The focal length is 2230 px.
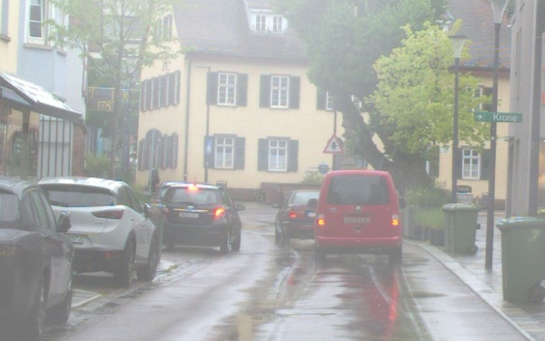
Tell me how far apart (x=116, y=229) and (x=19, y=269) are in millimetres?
10781

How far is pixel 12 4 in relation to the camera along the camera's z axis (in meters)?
47.6

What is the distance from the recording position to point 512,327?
2354 centimetres

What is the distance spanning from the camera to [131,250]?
3127 cm

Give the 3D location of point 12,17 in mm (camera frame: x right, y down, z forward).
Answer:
(-5516, -3219, 47861)

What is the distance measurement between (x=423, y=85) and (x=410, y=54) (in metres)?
1.75

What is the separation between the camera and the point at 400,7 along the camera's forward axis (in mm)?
75544

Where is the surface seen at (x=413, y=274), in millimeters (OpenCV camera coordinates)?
(2738, 2000, 43186)

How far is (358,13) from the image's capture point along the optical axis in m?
69.7

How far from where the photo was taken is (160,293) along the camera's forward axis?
97.9 ft

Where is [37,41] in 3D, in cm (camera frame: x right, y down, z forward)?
(-540, -294, 5163)

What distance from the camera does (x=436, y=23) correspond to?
6891 cm

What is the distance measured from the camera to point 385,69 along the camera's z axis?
6982 centimetres

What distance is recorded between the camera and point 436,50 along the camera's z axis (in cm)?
6328
